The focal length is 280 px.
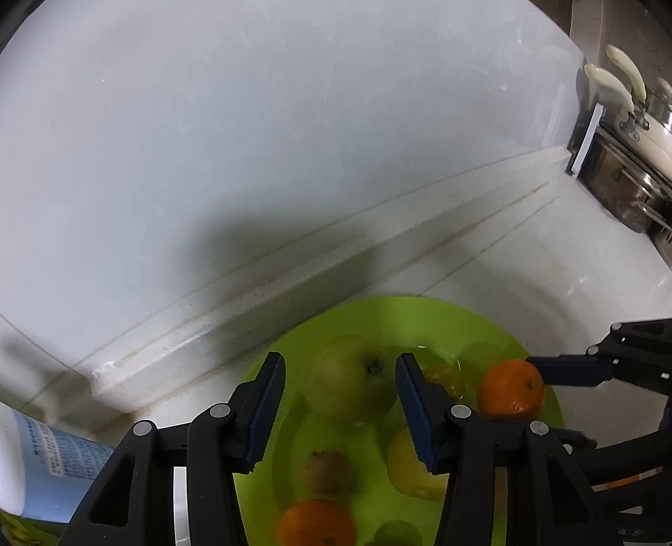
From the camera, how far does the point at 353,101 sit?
0.119 m

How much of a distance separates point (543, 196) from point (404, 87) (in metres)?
0.320

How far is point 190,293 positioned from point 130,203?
0.222 ft

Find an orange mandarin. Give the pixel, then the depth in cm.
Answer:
(511, 385), 11.0 cm

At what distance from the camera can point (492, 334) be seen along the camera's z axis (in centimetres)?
16.5

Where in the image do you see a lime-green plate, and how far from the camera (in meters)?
(388,305), 0.184 meters

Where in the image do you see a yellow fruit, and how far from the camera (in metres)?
(414, 473), 0.096 metres

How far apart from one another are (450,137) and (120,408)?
32.2cm

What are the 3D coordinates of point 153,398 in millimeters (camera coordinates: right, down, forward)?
(-138, 92, 157)

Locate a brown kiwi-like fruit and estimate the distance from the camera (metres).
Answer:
(326, 473), 0.109 metres

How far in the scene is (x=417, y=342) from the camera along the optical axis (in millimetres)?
173

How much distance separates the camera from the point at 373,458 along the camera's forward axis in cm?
13.5

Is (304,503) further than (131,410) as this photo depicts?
No

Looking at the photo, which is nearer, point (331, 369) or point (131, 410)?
point (331, 369)

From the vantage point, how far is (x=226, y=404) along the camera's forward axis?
8.1 cm

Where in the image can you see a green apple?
(349, 377)

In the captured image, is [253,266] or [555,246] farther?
[555,246]

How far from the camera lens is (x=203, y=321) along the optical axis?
0.505 ft

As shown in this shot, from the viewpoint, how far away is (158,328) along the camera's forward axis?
142mm

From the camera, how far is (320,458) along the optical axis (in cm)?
11.6

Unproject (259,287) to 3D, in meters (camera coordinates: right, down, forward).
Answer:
(-0.048, 0.009, 0.167)

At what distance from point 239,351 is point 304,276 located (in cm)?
7.2
